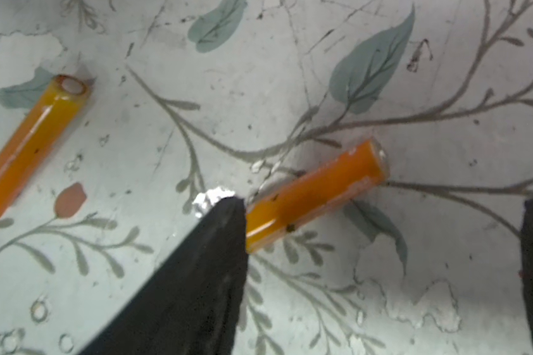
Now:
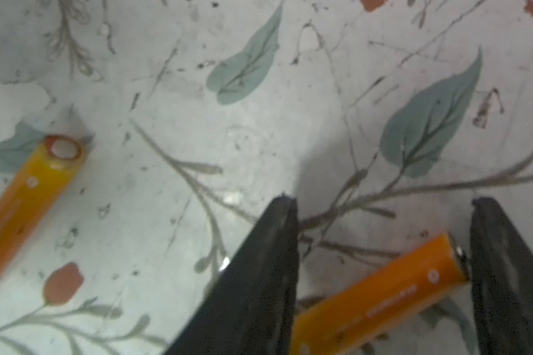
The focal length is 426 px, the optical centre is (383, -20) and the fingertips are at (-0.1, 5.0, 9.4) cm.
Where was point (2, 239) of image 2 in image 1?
[22, 157]
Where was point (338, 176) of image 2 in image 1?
[294, 112]
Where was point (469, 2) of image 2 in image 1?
out of view
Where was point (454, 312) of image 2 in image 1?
[390, 229]
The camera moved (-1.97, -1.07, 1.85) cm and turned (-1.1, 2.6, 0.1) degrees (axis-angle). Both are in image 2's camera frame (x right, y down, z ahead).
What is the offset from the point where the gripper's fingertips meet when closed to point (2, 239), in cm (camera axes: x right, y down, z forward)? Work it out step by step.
In image 1: (22, 157)
Lens distortion: small
Corrected for the turn = (22, 157) rotated by (1.1, -2.6, -0.1) degrees = (-9, 155)
Disparity in y = 155 - 239 = -84 px
Pixels from centre = 155 - (-20) = 175 px
Depth = (focal length * move down - pixels from centre * move ahead) / disparity = (426 * (-1.07) - 175 * 1.85) / (-84) = (-455.82 - 323.75) / (-84) = -779.57 / (-84) = 9.3 cm
Right of the camera ~ -8.4 cm
Down from the camera ~ 5.3 cm
From the fingertips = (right, down, depth) - fingertips = (-8.4, 5.3, 9.3) - (-0.1, 5.0, 9.4) = (-8.3, 0.3, -0.1) cm
Would the fingertips close on that exact spot? no
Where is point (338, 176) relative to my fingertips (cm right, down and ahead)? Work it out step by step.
In image 1: (294, 112)
Lens distortion: small
Corrected for the turn = (294, 112) rotated by (1.1, -2.6, -0.1) degrees = (274, 105)
Disparity in y = 105 - 176 = -71 px
Pixels from centre = 105 - (-20) = 125 px
Depth = (focal length * move down - pixels from centre * move ahead) / disparity = (426 * (-1.07) - 125 * 1.85) / (-71) = (-455.82 - 231.25) / (-71) = -687.07 / (-71) = 9.7 cm
Right of the camera ~ -1.0 cm
Down from the camera ~ 4.2 cm
From the fingertips = (right, down, depth) - fingertips = (-1.0, 4.2, 9.7) - (-0.1, 5.0, 9.4) = (-0.9, -0.8, 0.3) cm
Would the fingertips close on that exact spot? maybe
